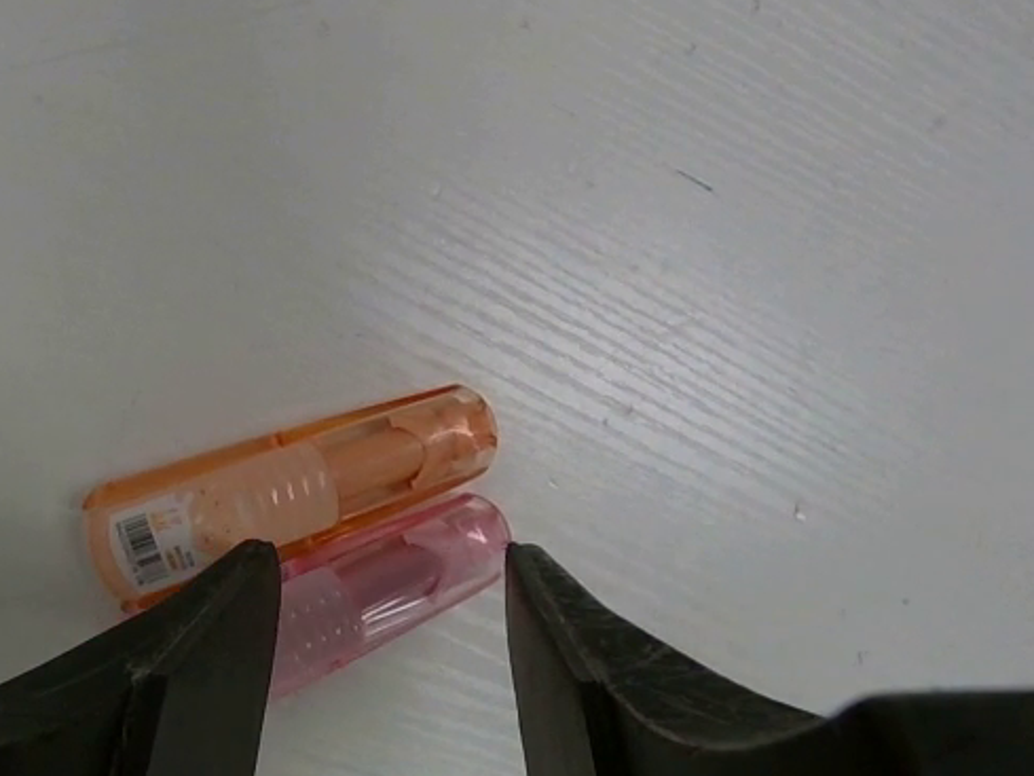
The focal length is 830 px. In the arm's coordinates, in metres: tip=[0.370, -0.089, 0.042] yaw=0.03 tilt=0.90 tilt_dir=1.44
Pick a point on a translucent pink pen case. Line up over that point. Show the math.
Translucent pink pen case: pixel (377, 582)
Spot straight below the gripper: (372, 546)
Offset right in the picture ≈ 0.001 m
Offset up in the picture ≈ -0.007 m
Picture right, in the arm's axes = (cos(yaw), sin(yaw)) = (cos(0.03), sin(0.03)) = (1.000, 0.030)
Picture up, in the arm's axes = (-sin(yaw), cos(yaw)) = (-0.030, 1.000)
Move = offset right · picture right + offset up · picture up = 0.001 · (1.000, 0.030) + (-0.007) · (-0.030, 1.000) = (0.001, -0.007) m
New position = tip + move = (0.370, -0.089) + (0.001, -0.007) = (0.371, -0.096) m
Distance to move = √(0.001² + (-0.007)²) = 0.007 m
Lined up before the move (within 0.02 m)? 0.007 < 0.02, so yes
